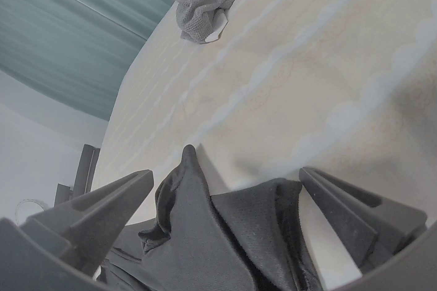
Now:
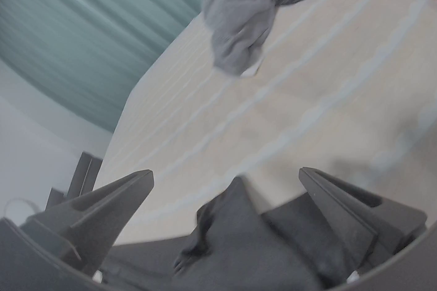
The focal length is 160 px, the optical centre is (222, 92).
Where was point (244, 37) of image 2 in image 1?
[207, 2]
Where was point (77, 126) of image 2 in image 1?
[77, 119]
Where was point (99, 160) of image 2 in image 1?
[98, 150]
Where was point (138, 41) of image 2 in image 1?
[126, 26]
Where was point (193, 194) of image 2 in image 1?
[159, 166]
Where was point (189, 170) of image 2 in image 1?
[158, 142]
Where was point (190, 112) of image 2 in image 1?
[164, 86]
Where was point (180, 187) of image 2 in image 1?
[150, 160]
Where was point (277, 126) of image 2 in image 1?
[230, 87]
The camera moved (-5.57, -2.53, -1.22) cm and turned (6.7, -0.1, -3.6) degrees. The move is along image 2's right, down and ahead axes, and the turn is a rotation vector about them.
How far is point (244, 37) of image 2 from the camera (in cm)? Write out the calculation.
Same point in image 1: (207, 2)
Lens distortion: too large to triangulate
Depth by eye: about 26.7 cm
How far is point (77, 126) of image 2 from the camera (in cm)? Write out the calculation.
Same point in image 1: (77, 119)
Lens distortion: too large to triangulate
Depth by eye: about 179.1 cm
